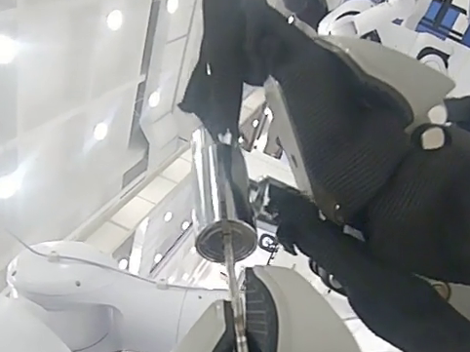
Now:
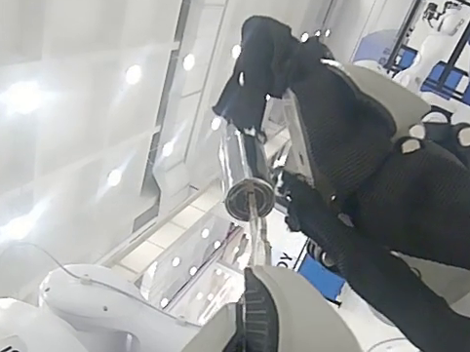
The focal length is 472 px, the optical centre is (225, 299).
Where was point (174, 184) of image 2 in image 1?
[162, 136]
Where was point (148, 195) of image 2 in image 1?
[137, 148]
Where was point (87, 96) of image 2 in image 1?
[67, 45]
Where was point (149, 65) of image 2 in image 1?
[131, 9]
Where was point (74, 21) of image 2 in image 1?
out of view
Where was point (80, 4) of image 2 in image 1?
out of view
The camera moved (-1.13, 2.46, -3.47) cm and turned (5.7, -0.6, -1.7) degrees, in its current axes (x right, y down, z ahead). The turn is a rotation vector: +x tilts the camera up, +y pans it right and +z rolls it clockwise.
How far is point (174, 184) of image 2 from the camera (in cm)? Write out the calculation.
Match in image 1: (162, 136)
Lens distortion: small
Corrected for the turn = (162, 136) rotated by (-5.7, 0.6, 1.7) degrees = (173, 185)
Parallax in x = 173 - 174 = -1 px, too small to triangulate
Depth ≈ 627.4 cm
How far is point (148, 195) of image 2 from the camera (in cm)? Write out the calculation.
Match in image 1: (137, 148)
Lens distortion: small
Corrected for the turn = (137, 148) rotated by (-5.7, 0.6, 1.7) degrees = (148, 196)
Parallax in y = 196 - 195 = 1 px, too small to triangulate
Depth ≈ 593.4 cm
